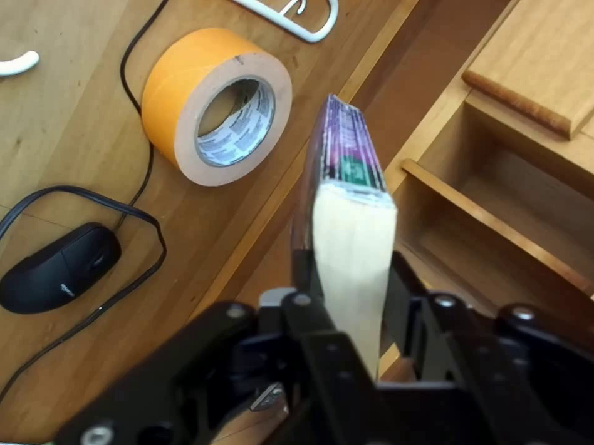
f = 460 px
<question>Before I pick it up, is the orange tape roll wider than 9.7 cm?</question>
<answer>yes</answer>
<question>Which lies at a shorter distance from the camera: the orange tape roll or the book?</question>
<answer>the book</answer>
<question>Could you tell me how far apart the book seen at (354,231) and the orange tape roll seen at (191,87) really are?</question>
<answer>20.3 cm</answer>
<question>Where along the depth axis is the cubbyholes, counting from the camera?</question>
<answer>33.1 cm</answer>
